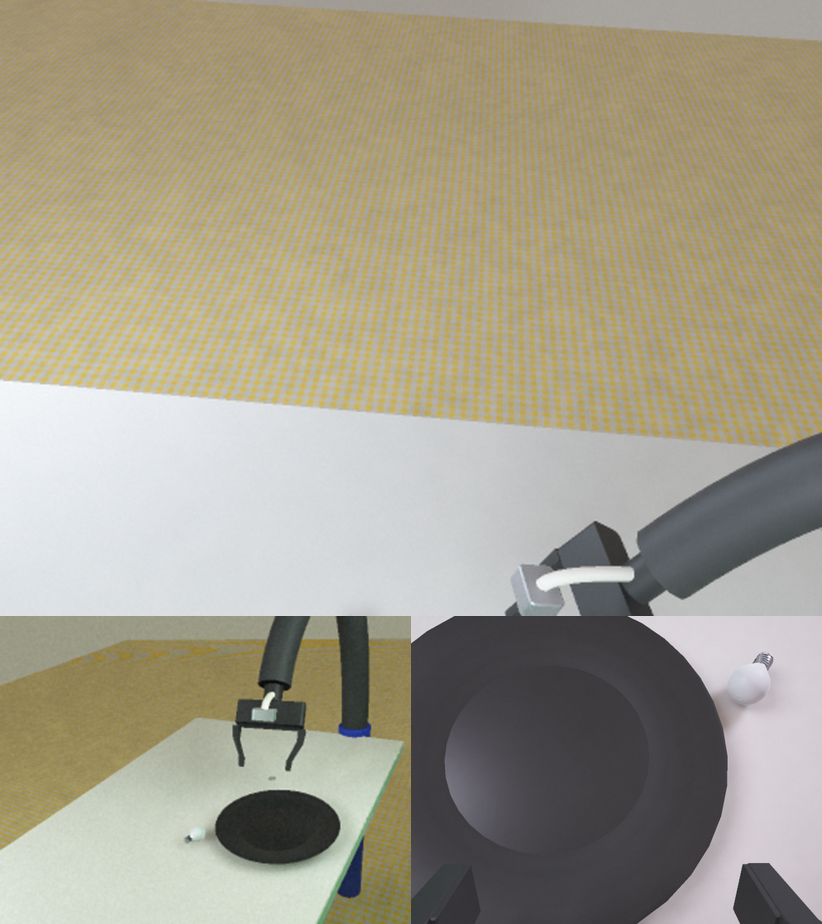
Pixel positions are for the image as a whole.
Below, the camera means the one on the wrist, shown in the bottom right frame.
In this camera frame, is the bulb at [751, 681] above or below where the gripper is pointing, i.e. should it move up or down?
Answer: Up.
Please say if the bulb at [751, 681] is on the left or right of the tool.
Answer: Right.
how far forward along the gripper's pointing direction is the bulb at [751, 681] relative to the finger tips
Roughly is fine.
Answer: 145 millimeters.
